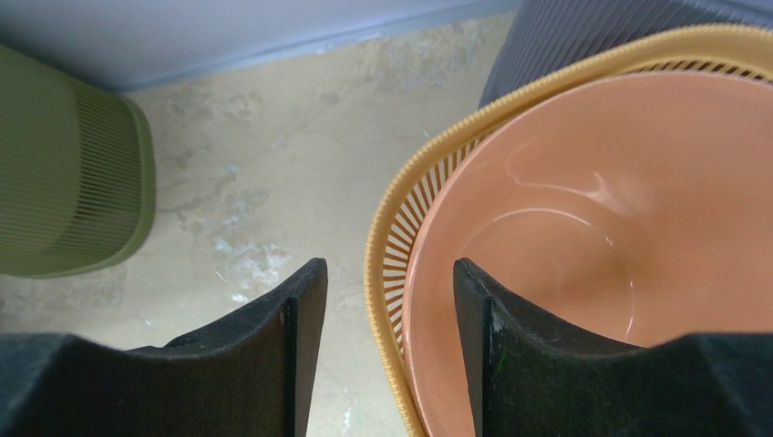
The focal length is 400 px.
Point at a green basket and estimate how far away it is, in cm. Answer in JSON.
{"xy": [76, 146], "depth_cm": 42.5}
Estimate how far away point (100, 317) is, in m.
0.515
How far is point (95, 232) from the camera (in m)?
0.454
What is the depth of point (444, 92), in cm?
50.1
